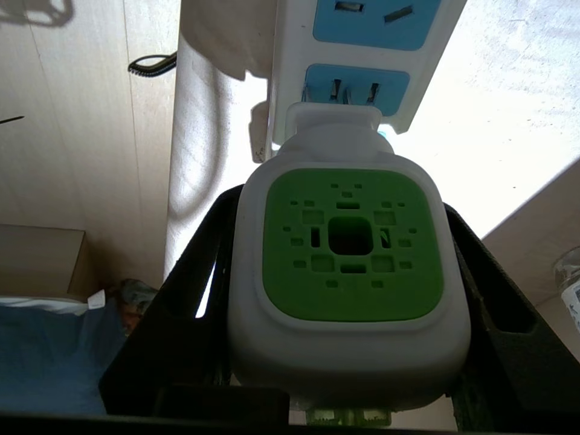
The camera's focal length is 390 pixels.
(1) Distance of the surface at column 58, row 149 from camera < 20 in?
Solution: No.
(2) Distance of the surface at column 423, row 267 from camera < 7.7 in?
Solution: Yes.
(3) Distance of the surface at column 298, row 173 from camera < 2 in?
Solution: No.
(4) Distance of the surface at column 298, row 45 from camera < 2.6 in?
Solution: No.
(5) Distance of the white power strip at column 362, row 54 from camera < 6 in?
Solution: Yes.
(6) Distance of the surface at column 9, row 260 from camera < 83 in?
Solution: Yes.
